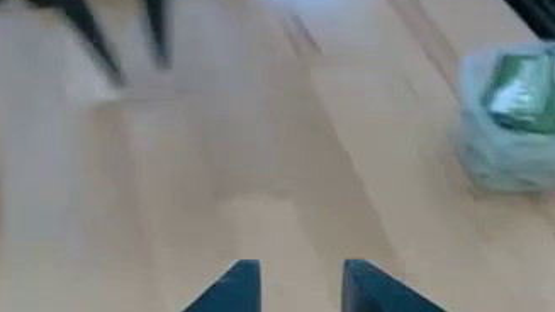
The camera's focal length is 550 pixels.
Input: In the actual world, point (487, 46) is how far from point (24, 307)? Roughly is fine.
Output: 15 inches.
Input: Is it point (95, 38) or point (289, 80) that's closer to the camera?
Output: Point (95, 38).
Input: depth of point (24, 307)
Roughly is fine.
Output: 12 inches.
Input: Tell me the distance from the viewpoint to point (487, 46). Roughly is fine.
Output: 18 inches.
Input: Find the distance between point (95, 38) and point (291, 60). Roughly is fine.
Output: 7 inches.
Input: What is the depth value of point (31, 172)? Roughly is fine.
Output: 14 inches.
